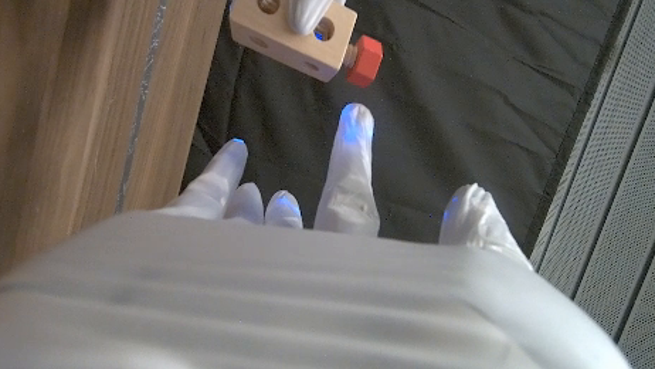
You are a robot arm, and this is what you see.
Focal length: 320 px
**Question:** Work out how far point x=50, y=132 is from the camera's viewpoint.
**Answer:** 0.21 metres

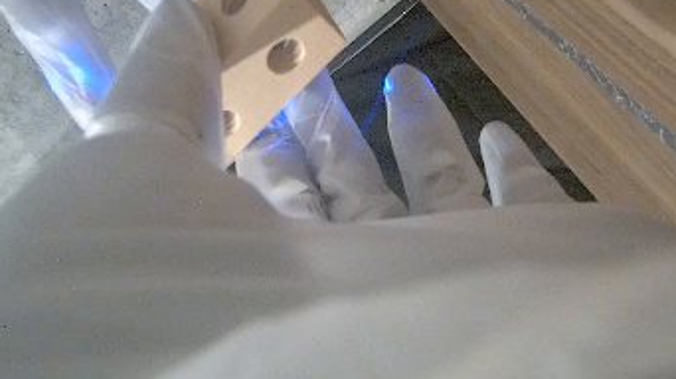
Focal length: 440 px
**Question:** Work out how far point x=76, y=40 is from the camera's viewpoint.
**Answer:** 0.15 metres

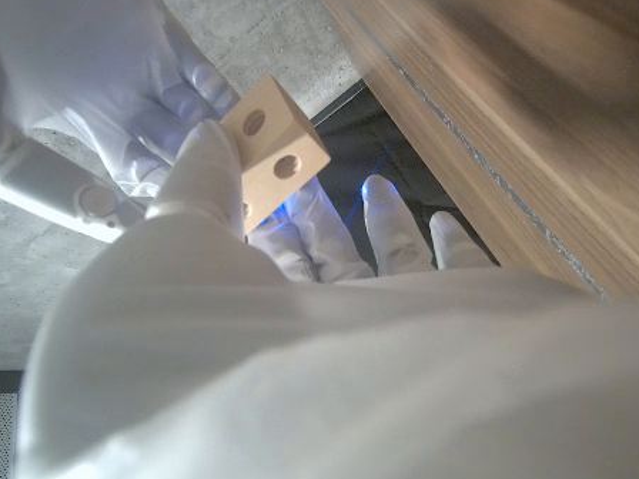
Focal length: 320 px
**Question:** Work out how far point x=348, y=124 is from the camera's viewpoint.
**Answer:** 0.76 metres

